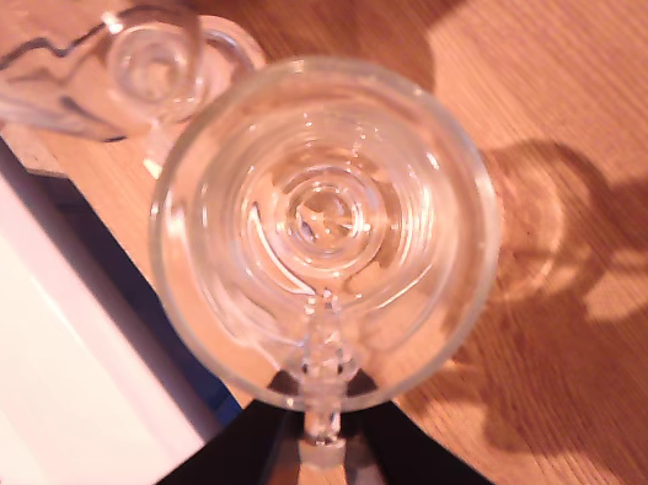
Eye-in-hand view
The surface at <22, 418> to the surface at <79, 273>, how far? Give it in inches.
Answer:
approximately 3.3 inches
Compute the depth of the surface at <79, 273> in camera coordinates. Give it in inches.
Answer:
approximately 10.9 inches
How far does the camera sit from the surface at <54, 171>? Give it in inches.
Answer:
approximately 11.0 inches
